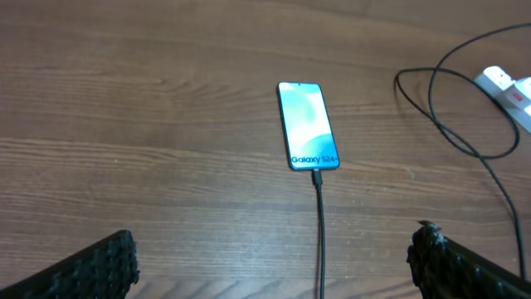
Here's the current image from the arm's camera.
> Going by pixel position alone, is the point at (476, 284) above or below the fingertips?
below
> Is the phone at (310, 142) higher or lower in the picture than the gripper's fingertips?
higher
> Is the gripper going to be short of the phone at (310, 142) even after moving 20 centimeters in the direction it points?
yes
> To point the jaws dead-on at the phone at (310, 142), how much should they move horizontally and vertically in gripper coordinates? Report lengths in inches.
2.6 inches right / 3.7 inches down
